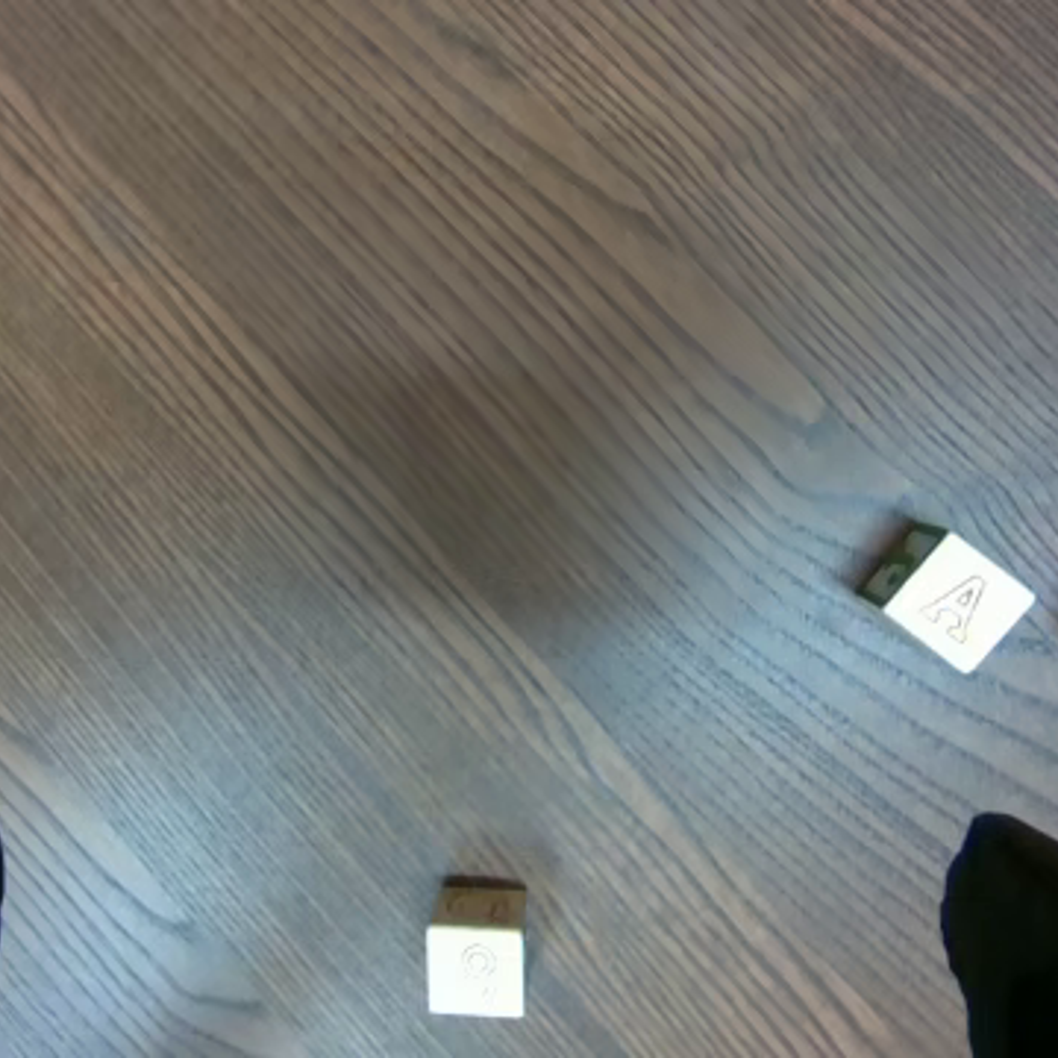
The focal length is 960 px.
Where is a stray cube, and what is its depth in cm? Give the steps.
Position in the image: (474, 936)
Edge pixels: (427, 949), (521, 952)
Size in the image = √((521 - 427)² + (952 - 949)²) = 94 px
Actual size ≈ 3.0 cm
Distance from the camera = focal length · actual size / size in the image = 960 · 3.0 / 94 = 30.6 cm
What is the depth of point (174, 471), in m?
0.33
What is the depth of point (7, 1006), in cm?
36.3
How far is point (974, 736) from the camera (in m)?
0.30
